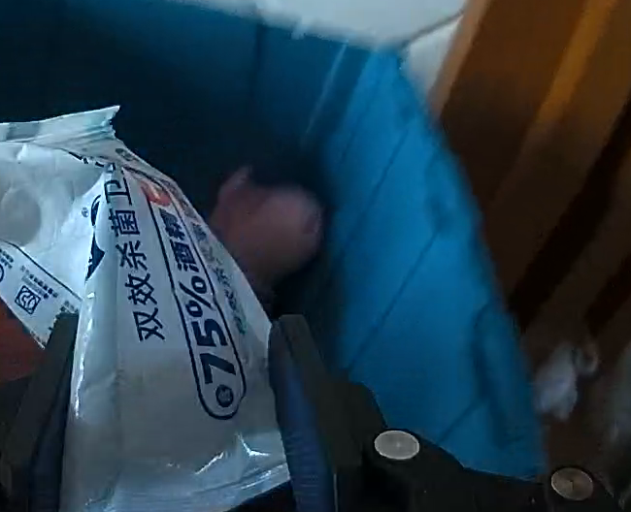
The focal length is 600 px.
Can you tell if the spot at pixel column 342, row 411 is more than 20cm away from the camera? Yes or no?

No

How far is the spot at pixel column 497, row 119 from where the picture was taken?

It's about 64.7cm away.

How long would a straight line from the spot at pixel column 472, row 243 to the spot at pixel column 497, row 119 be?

approx 42.0cm

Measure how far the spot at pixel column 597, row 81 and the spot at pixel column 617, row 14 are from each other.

Roughly 7.7cm.

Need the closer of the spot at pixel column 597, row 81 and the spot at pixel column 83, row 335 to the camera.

The spot at pixel column 83, row 335 is nearer.

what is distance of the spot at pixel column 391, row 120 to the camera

Estimated at 40.4cm.

